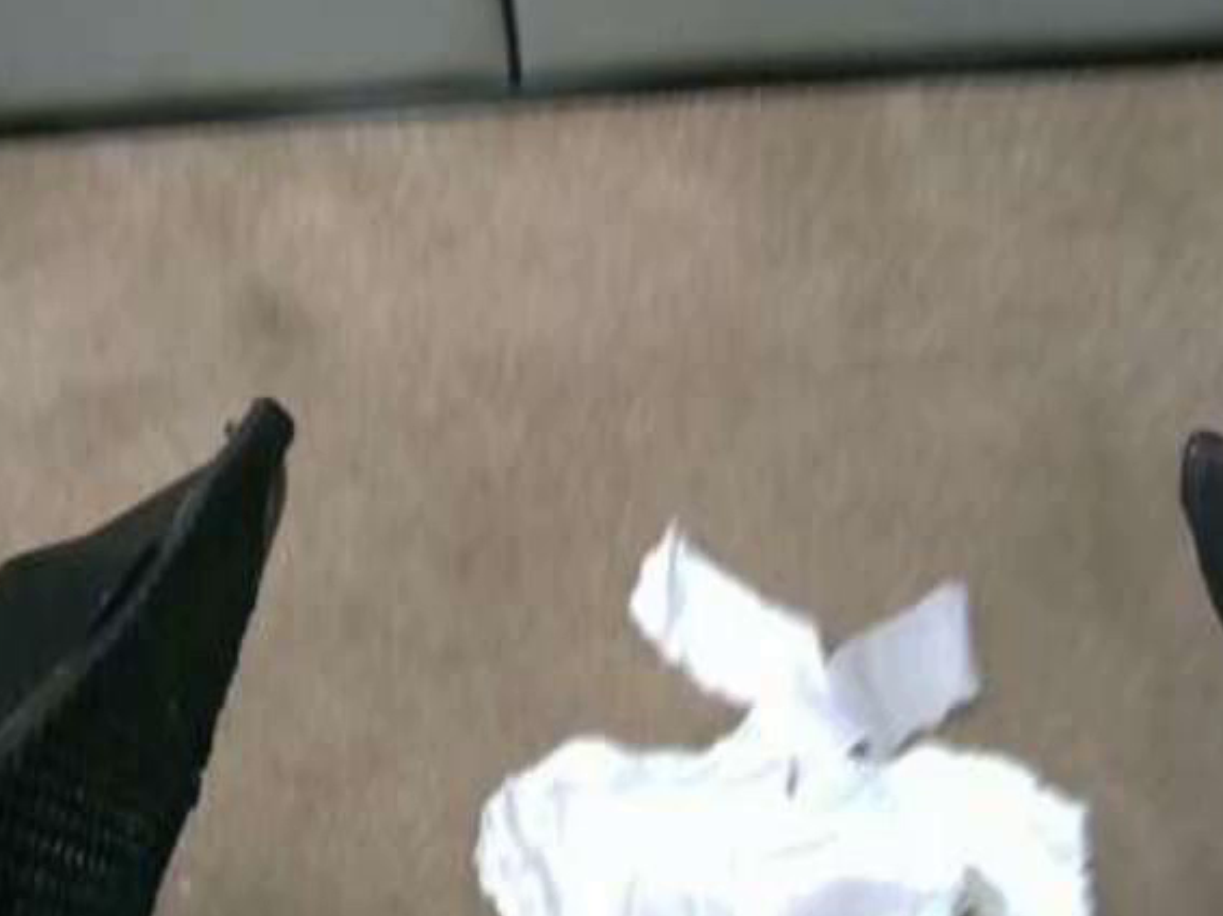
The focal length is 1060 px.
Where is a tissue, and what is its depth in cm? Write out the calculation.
Pixel: (768, 852)
Endpoints: (484, 896), (946, 743)
Size in the image = sqrt((946 - 484)**2 + (896 - 743)**2) = 487 px
Physical size ~ 16.3 cm
Depth = focal length * physical size / size in the image = 1060 * 16.3 / 487 = 35.5 cm
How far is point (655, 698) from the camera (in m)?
0.396
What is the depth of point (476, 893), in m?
0.360
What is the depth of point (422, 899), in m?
0.360
